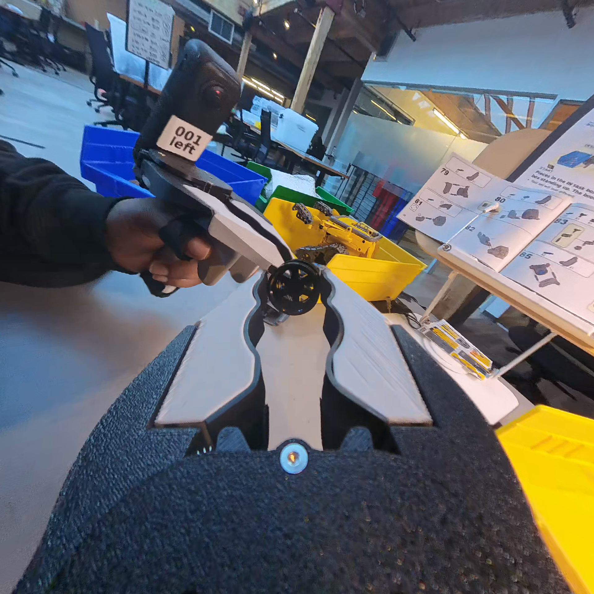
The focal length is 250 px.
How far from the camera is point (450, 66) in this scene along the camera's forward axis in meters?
3.682

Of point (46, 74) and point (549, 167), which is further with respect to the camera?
point (46, 74)

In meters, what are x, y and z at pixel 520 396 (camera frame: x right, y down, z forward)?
(0.397, 0.176, 0.444)

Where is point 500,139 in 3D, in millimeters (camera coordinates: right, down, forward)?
(328, -255, 403)

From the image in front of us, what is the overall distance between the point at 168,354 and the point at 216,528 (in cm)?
5.2

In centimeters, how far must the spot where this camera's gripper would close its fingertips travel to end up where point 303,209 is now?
34.9

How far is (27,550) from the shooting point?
0.122 m

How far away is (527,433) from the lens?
0.237 metres

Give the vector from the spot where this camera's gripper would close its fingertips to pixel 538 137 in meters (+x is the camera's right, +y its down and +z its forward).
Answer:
(0.363, -0.225, 0.222)

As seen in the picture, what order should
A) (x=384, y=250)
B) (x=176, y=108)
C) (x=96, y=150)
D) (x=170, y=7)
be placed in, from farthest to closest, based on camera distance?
(x=170, y=7) > (x=384, y=250) > (x=96, y=150) > (x=176, y=108)

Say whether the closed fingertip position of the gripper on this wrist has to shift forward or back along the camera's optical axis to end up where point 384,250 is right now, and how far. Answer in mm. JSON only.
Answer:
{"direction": "forward", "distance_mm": 442}

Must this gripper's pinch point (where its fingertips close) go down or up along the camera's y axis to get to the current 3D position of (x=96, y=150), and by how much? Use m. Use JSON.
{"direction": "up", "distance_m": 0.225}

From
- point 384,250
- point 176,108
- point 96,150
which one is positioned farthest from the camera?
point 384,250

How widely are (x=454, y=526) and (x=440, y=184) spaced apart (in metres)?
0.487

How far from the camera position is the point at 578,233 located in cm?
31.4

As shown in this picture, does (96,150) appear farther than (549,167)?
Yes

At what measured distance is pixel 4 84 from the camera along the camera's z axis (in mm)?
3072

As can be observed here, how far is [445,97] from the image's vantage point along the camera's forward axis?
409.7 cm

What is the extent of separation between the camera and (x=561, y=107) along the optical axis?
9.408 feet

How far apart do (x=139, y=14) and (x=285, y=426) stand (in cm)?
246.8

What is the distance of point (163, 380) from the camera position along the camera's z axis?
72 millimetres

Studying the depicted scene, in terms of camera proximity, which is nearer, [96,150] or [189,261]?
[189,261]

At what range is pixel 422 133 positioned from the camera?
4.341m

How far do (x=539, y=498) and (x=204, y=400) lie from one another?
15.72 inches

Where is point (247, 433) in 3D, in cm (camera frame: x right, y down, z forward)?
(-4.0, 11.1, 20.2)

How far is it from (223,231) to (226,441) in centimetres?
13.9

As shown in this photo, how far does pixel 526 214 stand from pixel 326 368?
1.410 feet
